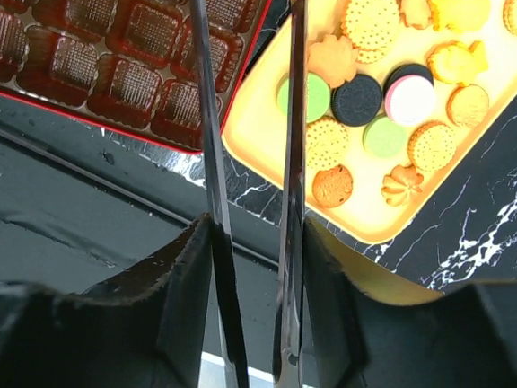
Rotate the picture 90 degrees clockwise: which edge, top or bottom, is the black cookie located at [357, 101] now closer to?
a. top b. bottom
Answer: b
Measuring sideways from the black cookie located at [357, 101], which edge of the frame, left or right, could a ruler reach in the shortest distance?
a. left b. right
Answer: b
